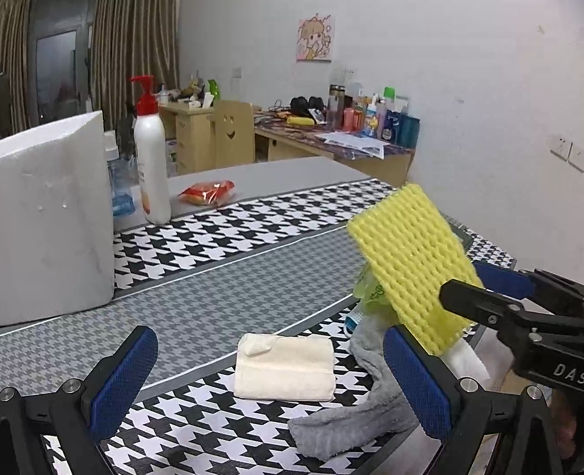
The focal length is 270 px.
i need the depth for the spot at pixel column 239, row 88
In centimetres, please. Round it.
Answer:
about 205 cm
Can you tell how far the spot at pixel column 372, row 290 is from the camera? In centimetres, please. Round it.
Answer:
about 21 cm
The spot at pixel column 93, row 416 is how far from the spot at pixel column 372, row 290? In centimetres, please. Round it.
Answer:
about 20 cm
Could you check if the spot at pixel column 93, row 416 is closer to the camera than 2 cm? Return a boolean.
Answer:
false
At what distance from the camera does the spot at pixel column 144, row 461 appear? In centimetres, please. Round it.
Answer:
about 11 cm
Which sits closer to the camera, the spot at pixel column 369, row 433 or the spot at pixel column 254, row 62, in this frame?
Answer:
the spot at pixel column 369, row 433
